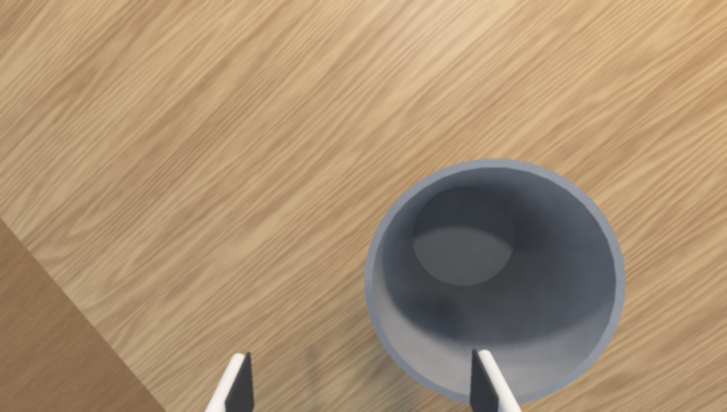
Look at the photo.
Along the gripper's forward direction, how far do the fingertips have left to the cup seen at (495,278)? Roughly is fine.
Depth-wise, along the approach, the cup seen at (495,278) lies in front of the fingers by 101 millimeters.
Along the gripper's forward direction, how far do the fingertips have left to the spot at (227,57)? Roughly is fine.
Depth-wise, along the approach, the spot at (227,57) lies in front of the fingers by 141 millimeters.
Along the gripper's forward direction, how far do the fingertips have left to the spot at (297,247)? Roughly is fine.
Depth-wise, along the approach, the spot at (297,247) lies in front of the fingers by 124 millimeters.
Along the gripper's forward direction, how far do the fingertips have left to the spot at (147,33)? Roughly is fine.
Depth-wise, along the approach, the spot at (147,33) lies in front of the fingers by 149 millimeters.
how far to strafe and how far to raise or lower to aim at the spot at (297,247)
Roughly is fine.
Pointing the fingers straight at the spot at (297,247) calls for a shift of 38 millimeters left and 3 millimeters up.
My camera shows the spot at (147,33); should I move up or down in this frame to point straight at it?
For pointing at the spot at (147,33), the required shift in the wrist image is up.
